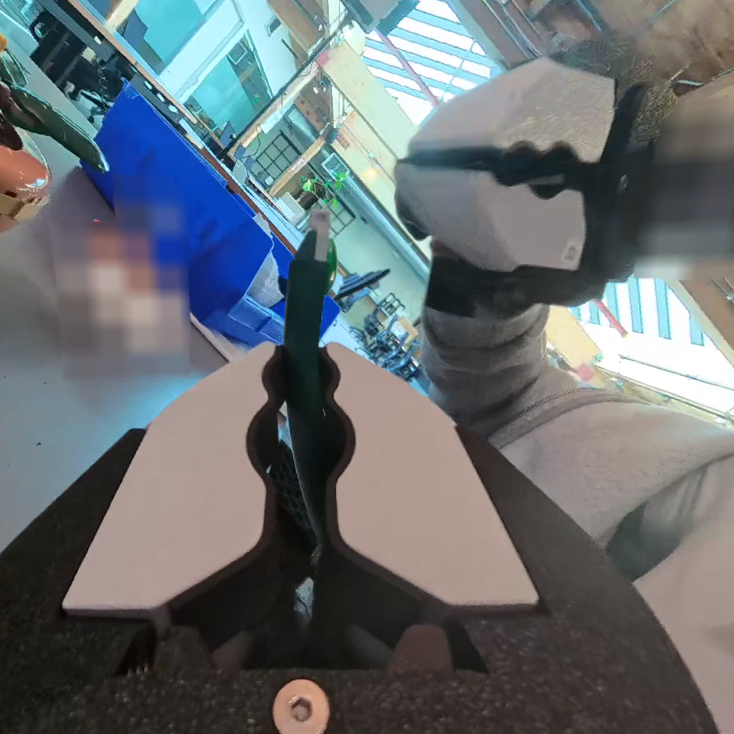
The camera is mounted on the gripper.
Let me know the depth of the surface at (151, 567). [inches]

The camera is 2.5 in from the surface at (151, 567).

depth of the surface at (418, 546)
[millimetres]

I'd say 72 mm.

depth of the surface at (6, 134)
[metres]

The surface at (6, 134) sits about 0.175 m away.

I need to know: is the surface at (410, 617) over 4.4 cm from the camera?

Yes.

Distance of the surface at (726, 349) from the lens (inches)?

About 179.4 in.

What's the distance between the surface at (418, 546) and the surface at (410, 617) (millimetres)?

About 10 mm.

